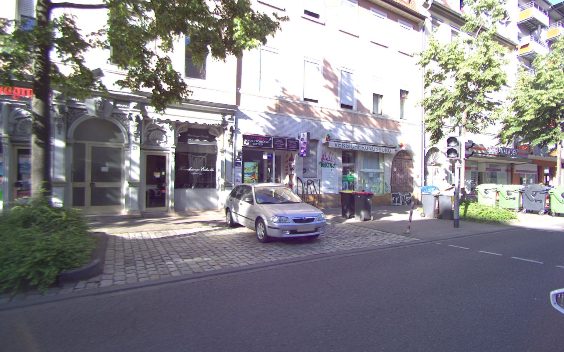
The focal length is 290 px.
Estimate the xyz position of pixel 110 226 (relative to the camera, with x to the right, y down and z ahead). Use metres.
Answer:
(-5.20, 1.40, 8.66)

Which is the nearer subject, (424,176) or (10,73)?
(10,73)

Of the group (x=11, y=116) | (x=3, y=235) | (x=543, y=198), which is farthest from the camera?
(x=543, y=198)

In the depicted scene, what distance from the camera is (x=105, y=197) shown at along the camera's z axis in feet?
34.6

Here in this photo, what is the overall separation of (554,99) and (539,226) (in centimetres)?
1113

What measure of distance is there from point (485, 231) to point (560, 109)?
16155mm

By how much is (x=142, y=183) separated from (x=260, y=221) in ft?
21.0

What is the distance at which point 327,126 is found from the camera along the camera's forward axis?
50.1 ft

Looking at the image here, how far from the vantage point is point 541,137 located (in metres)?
19.5

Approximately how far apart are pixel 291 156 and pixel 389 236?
7464 millimetres

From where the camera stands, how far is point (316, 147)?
15.1m

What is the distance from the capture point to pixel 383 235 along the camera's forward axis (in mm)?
8131

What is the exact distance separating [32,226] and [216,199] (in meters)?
7.91

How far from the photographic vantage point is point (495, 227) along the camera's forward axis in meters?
9.86

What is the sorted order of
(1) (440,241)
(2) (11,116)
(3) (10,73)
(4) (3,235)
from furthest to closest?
(2) (11,116), (1) (440,241), (3) (10,73), (4) (3,235)

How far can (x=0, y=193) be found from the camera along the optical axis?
940 centimetres

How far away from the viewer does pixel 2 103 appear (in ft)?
29.3

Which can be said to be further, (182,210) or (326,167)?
(326,167)

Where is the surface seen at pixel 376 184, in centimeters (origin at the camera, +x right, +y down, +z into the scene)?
(558, 38, 1756)

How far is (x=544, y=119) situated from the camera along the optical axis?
1965 cm

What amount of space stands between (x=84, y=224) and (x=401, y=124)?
17.6 m

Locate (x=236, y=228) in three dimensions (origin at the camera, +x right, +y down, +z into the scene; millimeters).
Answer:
(-1429, 1479, 8751)

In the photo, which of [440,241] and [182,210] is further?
[182,210]
